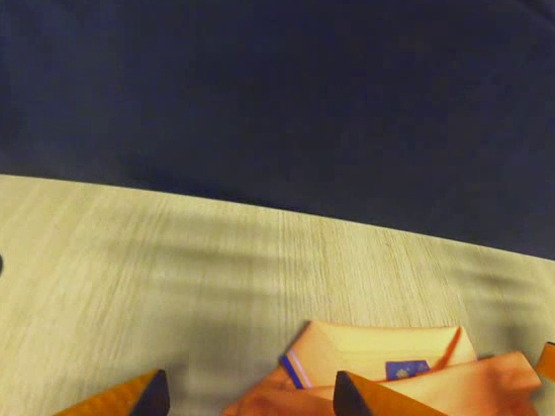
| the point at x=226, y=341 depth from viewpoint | 19.4 cm |
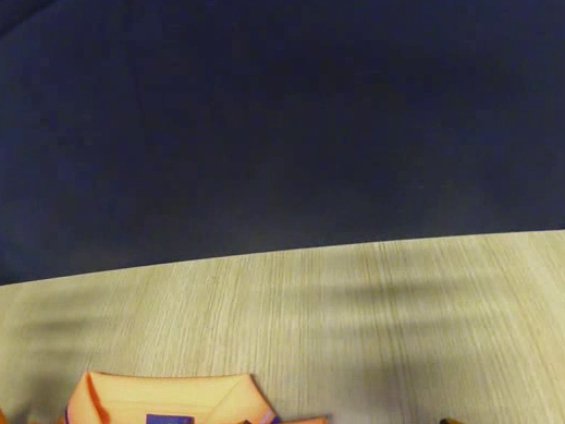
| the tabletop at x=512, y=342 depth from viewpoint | 19.8 cm |
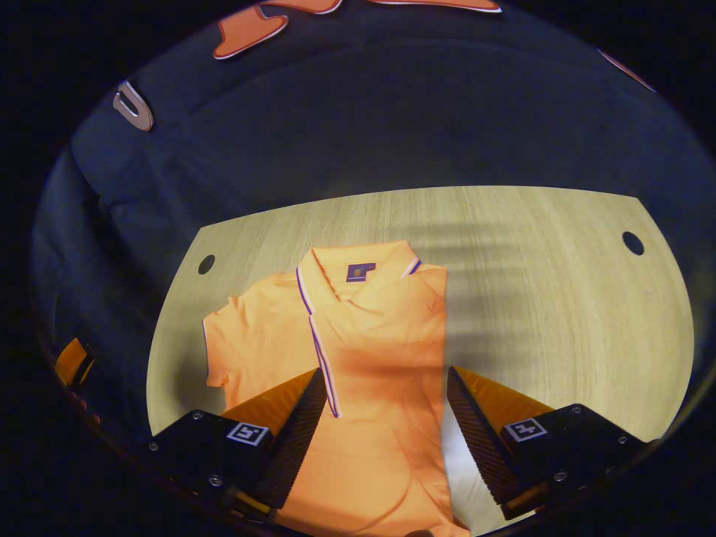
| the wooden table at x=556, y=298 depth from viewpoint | 21.9 cm |
